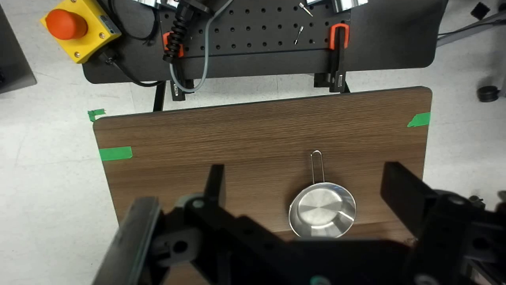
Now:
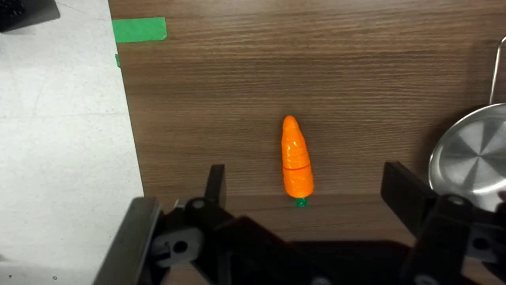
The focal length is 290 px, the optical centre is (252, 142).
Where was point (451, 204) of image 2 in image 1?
on the gripper
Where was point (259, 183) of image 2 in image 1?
hidden
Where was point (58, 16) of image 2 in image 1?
[35, 82]
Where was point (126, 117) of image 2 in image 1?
[100, 161]
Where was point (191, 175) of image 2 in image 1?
hidden
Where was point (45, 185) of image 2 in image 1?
[28, 224]
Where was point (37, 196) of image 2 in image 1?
[21, 235]
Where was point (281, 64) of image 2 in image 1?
[201, 166]
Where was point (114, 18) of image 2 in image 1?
[99, 148]
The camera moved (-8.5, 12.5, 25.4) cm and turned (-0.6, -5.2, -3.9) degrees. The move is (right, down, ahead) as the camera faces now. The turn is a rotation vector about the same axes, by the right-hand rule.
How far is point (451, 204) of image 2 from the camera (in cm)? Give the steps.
Same point in image 1: it moves with the camera, so can't triangulate
Depth ≈ 11.5 cm
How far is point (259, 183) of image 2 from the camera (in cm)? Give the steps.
Same point in image 1: hidden, so can't triangulate
Depth ≈ 38.0 cm
